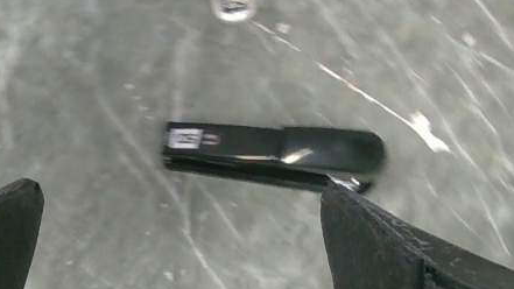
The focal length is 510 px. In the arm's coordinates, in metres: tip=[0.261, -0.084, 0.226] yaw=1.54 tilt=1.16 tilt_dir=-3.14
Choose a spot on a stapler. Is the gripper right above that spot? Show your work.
Stapler: pixel (291, 157)
Going straight down, the gripper lands at: (216, 236)
Offset right in the picture ≈ 0.050 m
Offset up in the picture ≈ 0.044 m
Picture right, in the arm's axes = (cos(yaw), sin(yaw)) = (cos(1.54), sin(1.54)) = (0.031, 1.000)
Picture up, in the arm's axes = (-sin(yaw), cos(yaw)) = (-1.000, 0.031)
Move = offset right * picture right + offset up * picture up = 0.050 * (0.031, 1.000) + 0.044 * (-1.000, 0.031) = (-0.042, 0.051) m
Target = tip + move = (0.261, -0.084) + (-0.042, 0.051) = (0.219, -0.033) m
Length of the move = sqrt((-0.042)^2 + 0.051^2) = 0.066 m
Lined up (within 0.02 m)? 0.066 >= 0.02, so no
